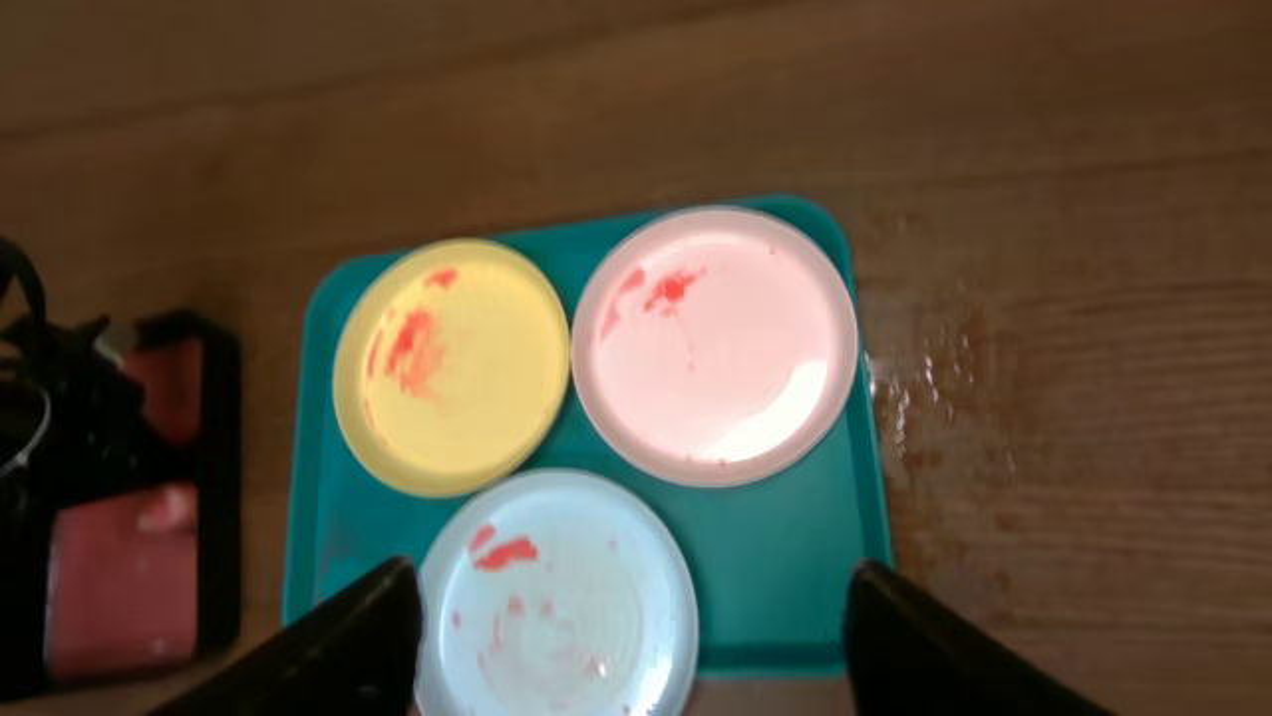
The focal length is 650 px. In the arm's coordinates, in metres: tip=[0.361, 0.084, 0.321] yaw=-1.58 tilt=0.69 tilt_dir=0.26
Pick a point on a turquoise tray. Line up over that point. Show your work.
Turquoise tray: pixel (776, 536)
Spot straight below the gripper: (744, 531)
Error right in the picture ≈ 0.020 m
Error up in the picture ≈ -0.002 m
Picture right, in the arm's axes = (cos(yaw), sin(yaw)) = (cos(-1.58), sin(-1.58)) = (-0.009, -1.000)
Picture up, in the arm's axes = (-sin(yaw), cos(yaw)) = (1.000, -0.009)
Move = error right × picture right + error up × picture up = 0.020 × (-0.009, -1.000) + (-0.002) × (1.000, -0.009) = (-0.002, -0.020) m
Goal = tip + move = (0.361, 0.084) + (-0.002, -0.020) = (0.359, 0.064) m
Distance to move = √((-0.002)² + (-0.020)²) = 0.02010 m
Already lined up (within 0.02 m)? 0.02010 ≥ 0.02, so no
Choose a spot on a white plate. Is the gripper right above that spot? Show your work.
White plate: pixel (553, 573)
Spot straight below the gripper: (744, 531)
Error right in the picture ≈ -0.122 m
Error up in the picture ≈ -0.028 m
Picture right, in the arm's axes = (cos(yaw), sin(yaw)) = (cos(-1.58), sin(-1.58)) = (-0.009, -1.000)
Picture up, in the arm's axes = (-sin(yaw), cos(yaw)) = (1.000, -0.009)
Move = error right × picture right + error up × picture up = -0.122 × (-0.009, -1.000) + (-0.028) × (1.000, -0.009) = (-0.027, 0.122) m
Goal = tip + move = (0.361, 0.084) + (-0.027, 0.122) = (0.334, 0.206) m
Distance to move = √((-0.027)² + 0.122²) = 0.125 m
Lined up (within 0.02 m)? 0.125 ≥ 0.02, so no
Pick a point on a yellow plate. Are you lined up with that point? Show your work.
Yellow plate: pixel (452, 355)
Spot straight below the gripper: (744, 531)
Error right in the picture ≈ -0.210 m
Error up in the picture ≈ 0.124 m
Picture right, in the arm's axes = (cos(yaw), sin(yaw)) = (cos(-1.58), sin(-1.58)) = (-0.009, -1.000)
Picture up, in the arm's axes = (-sin(yaw), cos(yaw)) = (1.000, -0.009)
Move = error right × picture right + error up × picture up = -0.210 × (-0.009, -1.000) + 0.124 × (1.000, -0.009) = (0.126, 0.209) m
Goal = tip + move = (0.361, 0.084) + (0.126, 0.209) = (0.487, 0.293) m
Distance to move = √(0.126² + 0.209²) = 0.244 m
Lined up (within 0.02 m)? 0.244 ≥ 0.02, so no
